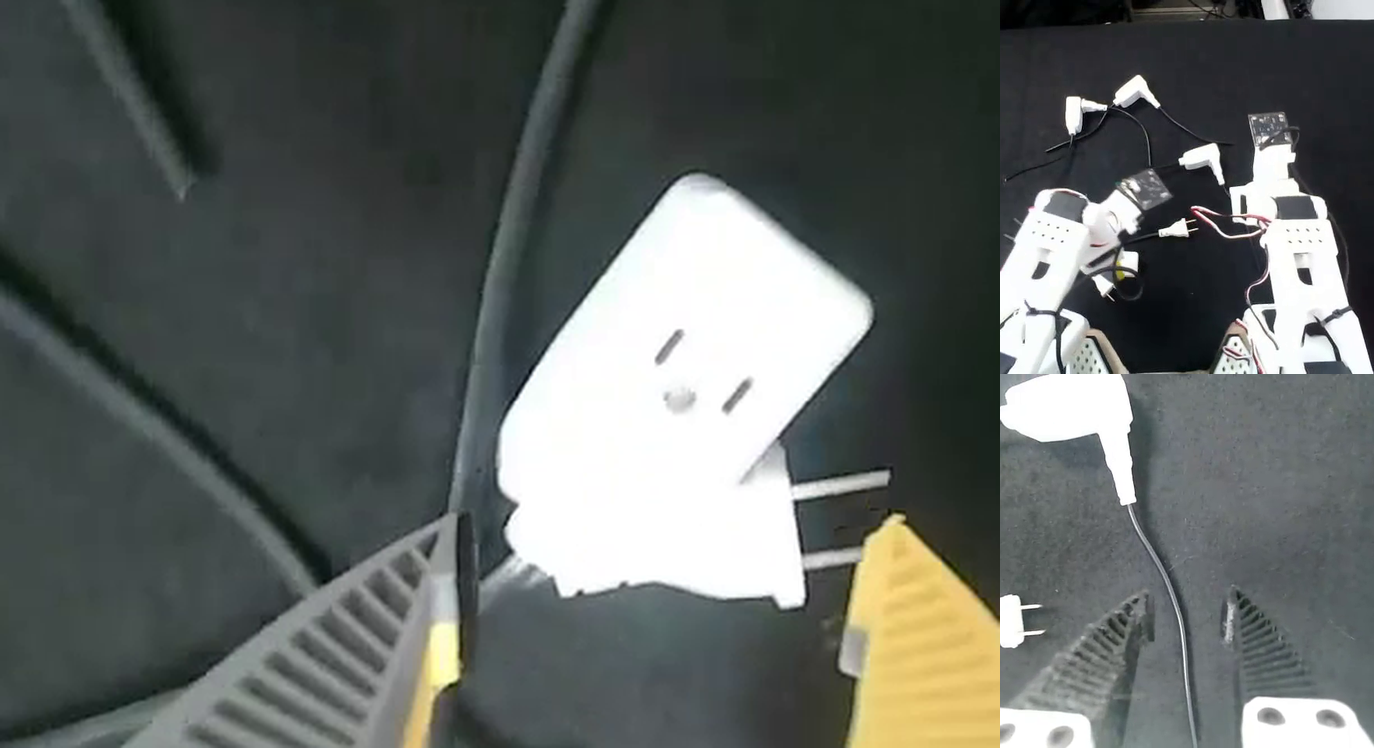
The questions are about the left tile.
The estimated width of the white outlet block @ (694, 379) is 1.3 inches.
The object referred to as the white outlet block @ (694, 379) is roughly 1.9 inches long.
The distance between the camera and the white outlet block @ (694, 379) comes out to 5.7 inches.
